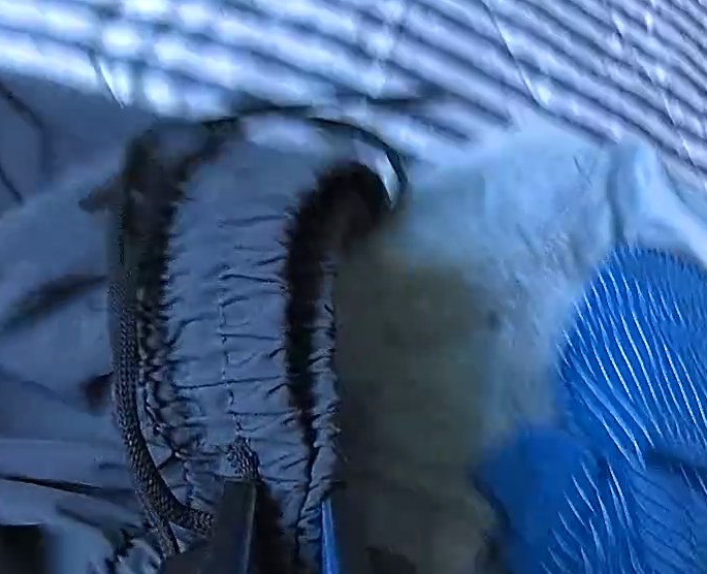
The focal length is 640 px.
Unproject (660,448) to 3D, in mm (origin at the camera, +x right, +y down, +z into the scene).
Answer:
(106, 52, 196)

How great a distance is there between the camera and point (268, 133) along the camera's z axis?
27.0cm

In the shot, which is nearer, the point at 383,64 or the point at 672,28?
the point at 383,64

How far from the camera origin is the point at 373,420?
21.7 centimetres

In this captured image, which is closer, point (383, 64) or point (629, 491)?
point (629, 491)

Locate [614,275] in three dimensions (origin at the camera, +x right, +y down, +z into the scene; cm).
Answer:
(10.7, -0.6, 24.6)

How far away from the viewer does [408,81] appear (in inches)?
11.98

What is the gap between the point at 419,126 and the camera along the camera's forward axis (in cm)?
30.0

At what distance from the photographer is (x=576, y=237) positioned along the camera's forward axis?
269 mm

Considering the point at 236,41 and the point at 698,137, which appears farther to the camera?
the point at 698,137

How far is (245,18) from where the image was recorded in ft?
0.92

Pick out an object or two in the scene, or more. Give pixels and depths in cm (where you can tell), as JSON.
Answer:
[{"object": "black drawstring", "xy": [128, 363]}, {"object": "light-blue garment", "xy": [490, 261], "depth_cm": 26.1}]

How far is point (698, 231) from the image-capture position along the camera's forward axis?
0.935 ft

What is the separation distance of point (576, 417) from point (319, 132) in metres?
0.16

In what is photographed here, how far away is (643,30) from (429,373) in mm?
306

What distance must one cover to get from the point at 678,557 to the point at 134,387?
0.567ft

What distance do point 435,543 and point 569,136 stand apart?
8.67 inches

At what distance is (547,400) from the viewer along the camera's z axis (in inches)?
8.88
